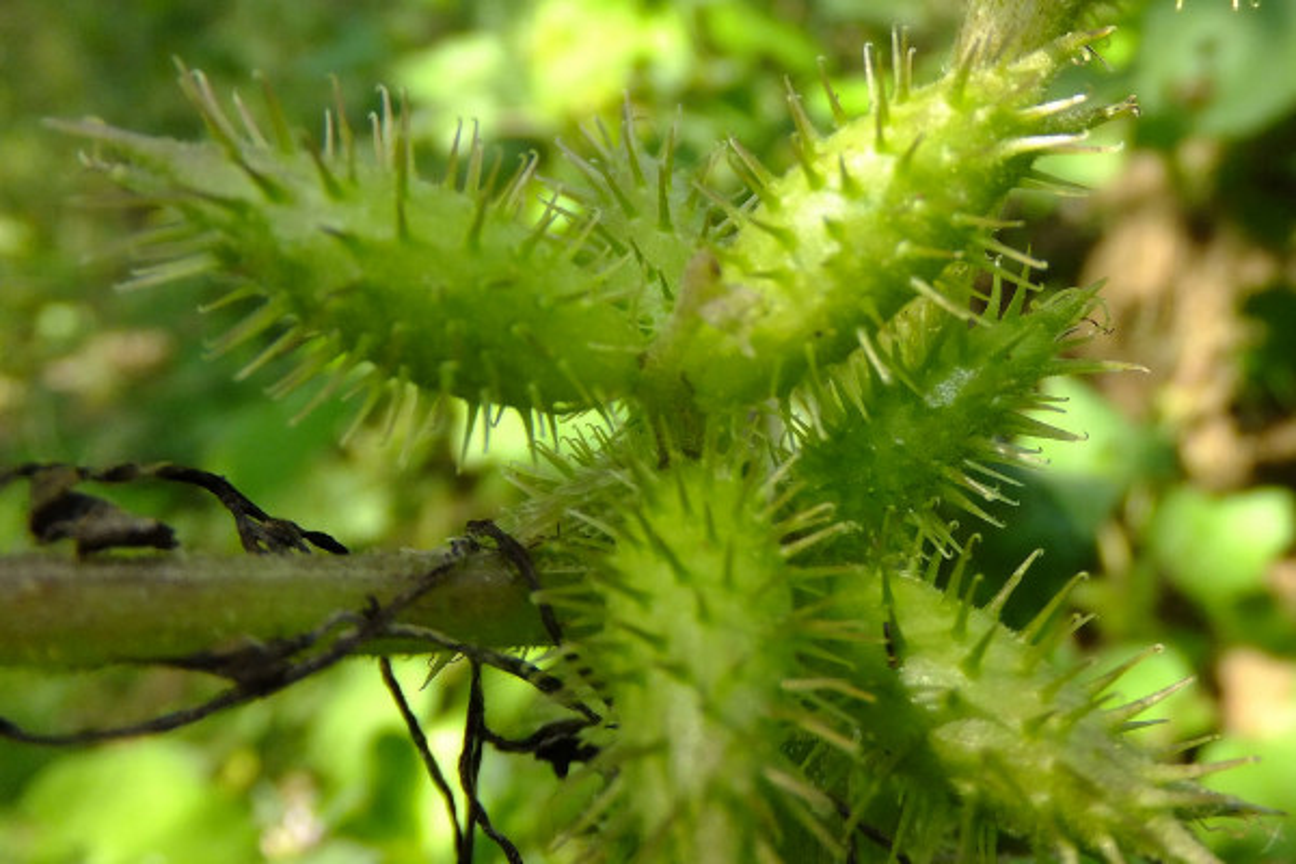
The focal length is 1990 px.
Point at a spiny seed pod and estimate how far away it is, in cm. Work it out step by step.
Location: (387, 262)
Edge pixels: (72, 128), (638, 348)
Apparent size = √((638 − 72)² + (348 − 128)²) = 607 px
Physical size ≈ 2.0 cm
Depth = focal length × physical size / apparent size = 1990 × 2.0 / 607 = 6.6 cm
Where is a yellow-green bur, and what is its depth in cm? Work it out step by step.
Location: (865, 225)
Edge pixels: (653, 389), (1098, 35)
Apparent size = √((1098 − 653)² + (389 − 35)²) = 569 px
Physical size ≈ 1.9 cm
Depth = focal length × physical size / apparent size = 1990 × 1.9 / 569 = 6.6 cm
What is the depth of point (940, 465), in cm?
7.1
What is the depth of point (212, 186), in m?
0.063
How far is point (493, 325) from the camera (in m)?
0.066
